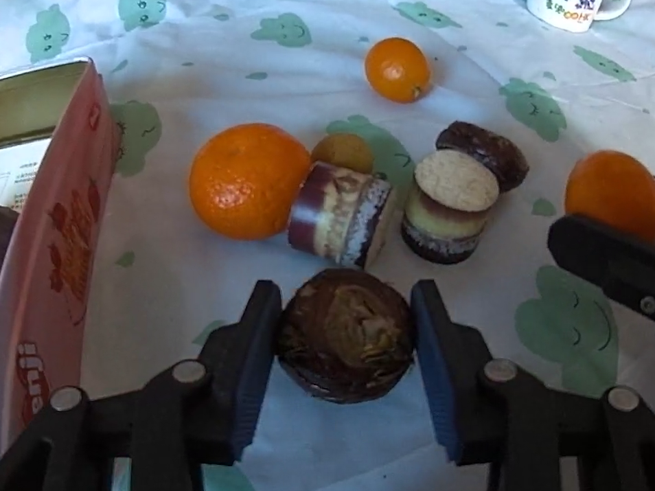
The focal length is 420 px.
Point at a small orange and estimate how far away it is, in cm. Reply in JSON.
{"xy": [399, 71], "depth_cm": 22.1}
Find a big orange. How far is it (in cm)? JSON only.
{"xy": [249, 189], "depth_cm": 14.0}
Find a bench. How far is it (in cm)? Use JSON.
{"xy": [289, 5], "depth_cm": 33.1}
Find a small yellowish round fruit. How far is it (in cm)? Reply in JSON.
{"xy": [344, 151], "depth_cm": 17.2}
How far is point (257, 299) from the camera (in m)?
0.104
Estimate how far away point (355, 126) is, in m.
0.215
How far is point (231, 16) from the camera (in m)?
0.320
